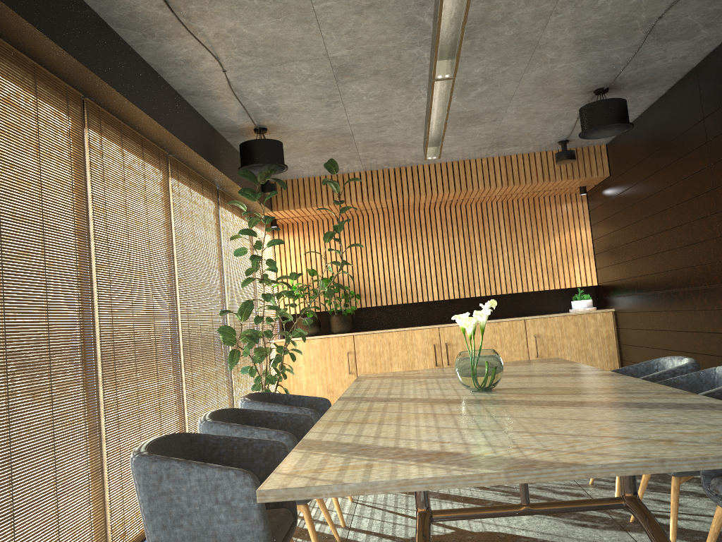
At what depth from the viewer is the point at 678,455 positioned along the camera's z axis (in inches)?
72.6

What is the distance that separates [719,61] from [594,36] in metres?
1.31

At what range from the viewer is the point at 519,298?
31.9ft

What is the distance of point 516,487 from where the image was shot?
4.95 m

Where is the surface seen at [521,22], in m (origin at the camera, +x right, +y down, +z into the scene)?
(1.18, -1.83, 4.61)

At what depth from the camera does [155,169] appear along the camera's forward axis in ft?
17.4

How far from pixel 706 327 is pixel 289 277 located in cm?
487

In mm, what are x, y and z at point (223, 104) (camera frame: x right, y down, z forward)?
(-1254, -1517, 5689)

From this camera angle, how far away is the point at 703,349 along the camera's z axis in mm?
6229

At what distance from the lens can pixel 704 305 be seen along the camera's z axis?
6.11m

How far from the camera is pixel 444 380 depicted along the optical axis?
4.57 m

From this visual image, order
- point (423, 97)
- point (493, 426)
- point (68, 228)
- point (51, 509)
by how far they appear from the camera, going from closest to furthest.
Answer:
point (493, 426), point (51, 509), point (68, 228), point (423, 97)

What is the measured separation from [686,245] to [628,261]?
66.7 inches

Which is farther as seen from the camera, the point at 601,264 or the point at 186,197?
the point at 601,264

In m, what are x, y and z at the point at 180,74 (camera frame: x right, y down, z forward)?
(-1.44, -1.56, 4.97)

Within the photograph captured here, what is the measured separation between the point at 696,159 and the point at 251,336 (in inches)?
184

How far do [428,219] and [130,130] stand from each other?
5.64 m

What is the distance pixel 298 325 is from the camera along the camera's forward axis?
30.5ft

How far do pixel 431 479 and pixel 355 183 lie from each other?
7331 millimetres

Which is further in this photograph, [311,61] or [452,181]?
[452,181]

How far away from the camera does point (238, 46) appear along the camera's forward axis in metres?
4.59

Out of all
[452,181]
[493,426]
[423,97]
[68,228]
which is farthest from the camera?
[452,181]

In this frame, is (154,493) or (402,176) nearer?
(154,493)
